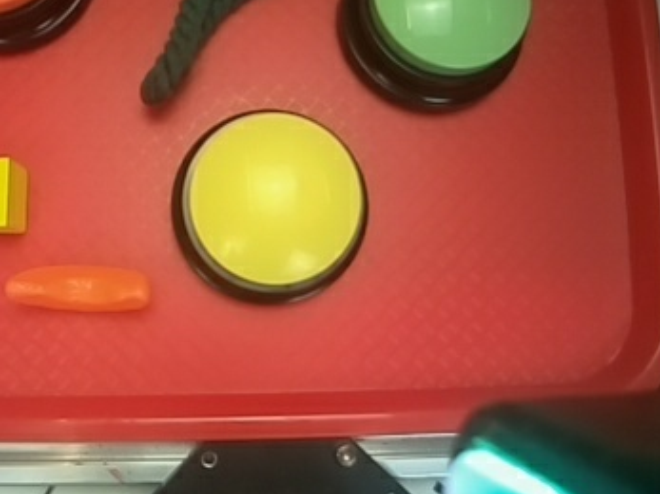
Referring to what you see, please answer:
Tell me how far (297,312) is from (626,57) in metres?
0.203

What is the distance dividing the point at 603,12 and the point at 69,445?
1.087ft

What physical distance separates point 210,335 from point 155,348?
0.084 ft

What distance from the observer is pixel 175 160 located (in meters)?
0.284

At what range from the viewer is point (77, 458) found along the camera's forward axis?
26.2 cm

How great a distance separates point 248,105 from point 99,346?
130mm

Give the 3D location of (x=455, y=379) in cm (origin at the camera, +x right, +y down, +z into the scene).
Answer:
(5.8, 6.1, 29.6)

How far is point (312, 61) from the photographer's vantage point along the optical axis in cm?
29.9

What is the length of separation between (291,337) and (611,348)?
0.153 metres

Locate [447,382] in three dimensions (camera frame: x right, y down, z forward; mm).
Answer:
(54, 62, 295)

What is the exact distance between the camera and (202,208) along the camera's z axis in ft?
0.821

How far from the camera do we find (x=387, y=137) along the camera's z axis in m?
0.302

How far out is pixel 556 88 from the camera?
1.050 feet

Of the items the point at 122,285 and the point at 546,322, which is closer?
the point at 122,285

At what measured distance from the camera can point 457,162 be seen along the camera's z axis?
307 millimetres

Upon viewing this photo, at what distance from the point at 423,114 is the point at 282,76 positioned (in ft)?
0.224

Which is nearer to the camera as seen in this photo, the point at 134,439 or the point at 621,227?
the point at 134,439

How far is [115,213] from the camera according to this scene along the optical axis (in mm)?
276

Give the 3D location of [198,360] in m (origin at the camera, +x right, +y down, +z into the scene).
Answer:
(-0.058, 0.051, 0.276)

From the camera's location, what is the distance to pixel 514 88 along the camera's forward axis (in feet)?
1.036
